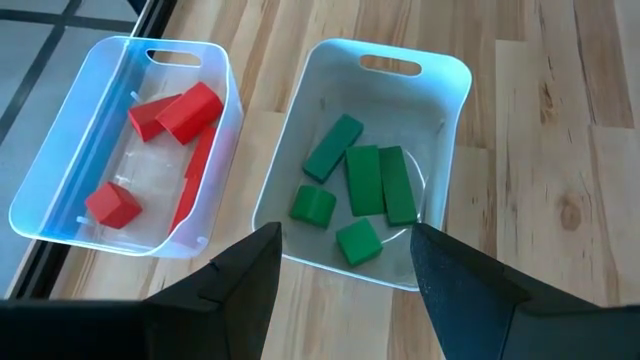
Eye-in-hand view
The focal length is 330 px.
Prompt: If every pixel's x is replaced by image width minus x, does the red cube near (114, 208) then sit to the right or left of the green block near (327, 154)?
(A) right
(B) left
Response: (A) right

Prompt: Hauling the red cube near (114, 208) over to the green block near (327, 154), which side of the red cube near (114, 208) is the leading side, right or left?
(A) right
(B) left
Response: (A) right

